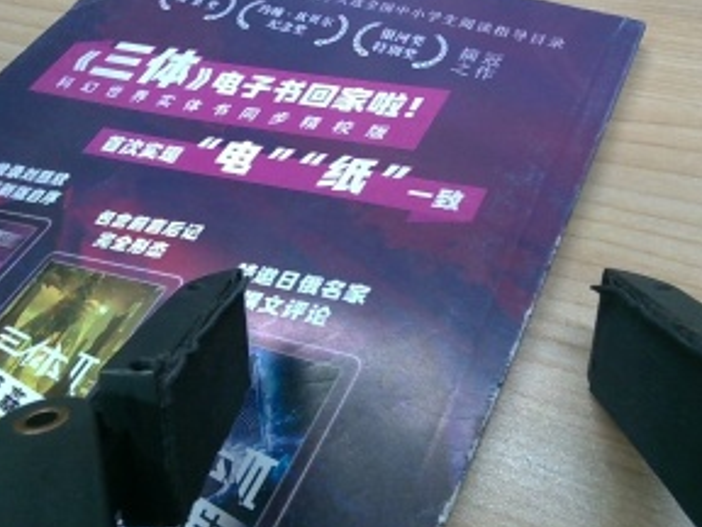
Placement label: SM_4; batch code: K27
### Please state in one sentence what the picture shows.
The picture shows a black gripper positioned above a dark purple magazine or book with Chinese text, which rests on a wooden surface.

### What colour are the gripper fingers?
Black.

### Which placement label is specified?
The specified placement label is SM_4.

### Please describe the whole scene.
A printed publication with a glossy purple and dark blue cover lies on a light wood-grain surface. Its cover bears Chinese text, including bold white lettering on magenta banners, along with pictures of book covers. Two black gripper fingers extend into the lower part of the view from either side.

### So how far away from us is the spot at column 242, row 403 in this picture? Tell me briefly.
The spot at column 242, row 403 sits about 0.106 m away.

